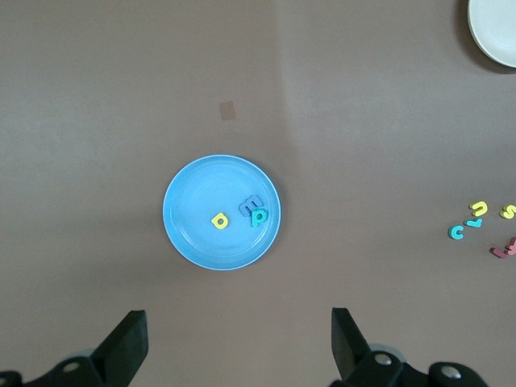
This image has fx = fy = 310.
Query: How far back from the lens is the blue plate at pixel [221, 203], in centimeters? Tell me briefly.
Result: Looks like 54.3 centimeters.
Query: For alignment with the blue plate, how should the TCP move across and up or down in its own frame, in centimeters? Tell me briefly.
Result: Jog 5.8 centimeters to the left and 1.7 centimeters up.
